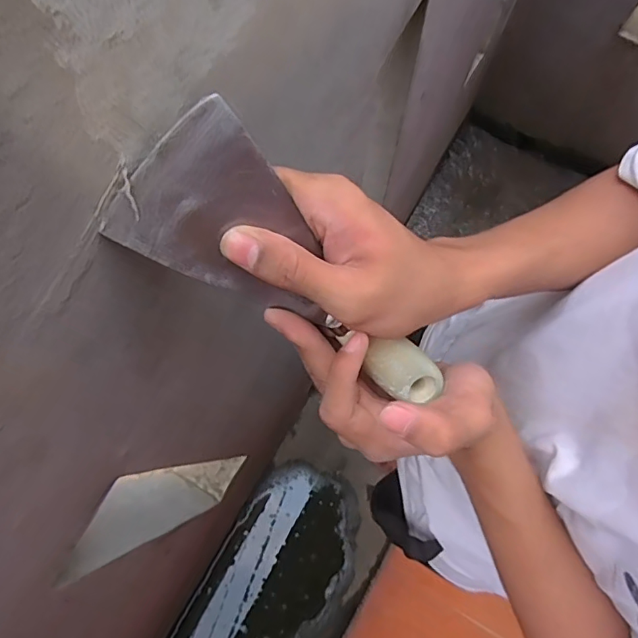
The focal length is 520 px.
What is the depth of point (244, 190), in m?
0.24
